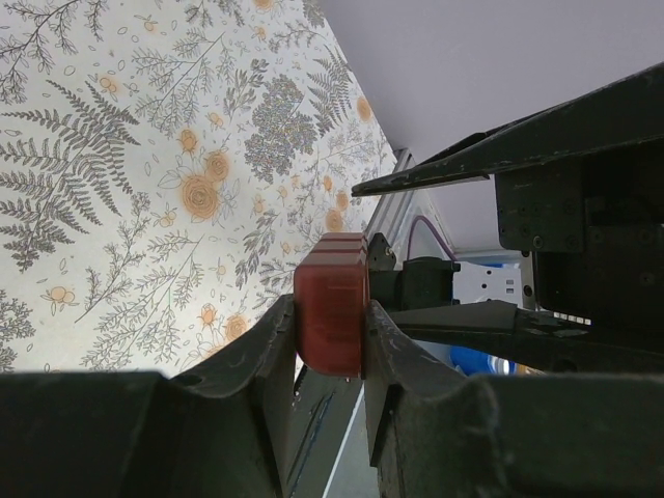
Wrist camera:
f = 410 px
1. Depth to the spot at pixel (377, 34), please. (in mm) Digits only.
632
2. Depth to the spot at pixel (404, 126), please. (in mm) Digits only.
744
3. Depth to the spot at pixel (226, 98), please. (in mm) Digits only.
439
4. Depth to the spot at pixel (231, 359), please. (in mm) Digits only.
86
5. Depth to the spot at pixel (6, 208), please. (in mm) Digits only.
278
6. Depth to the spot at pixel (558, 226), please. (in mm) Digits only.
174
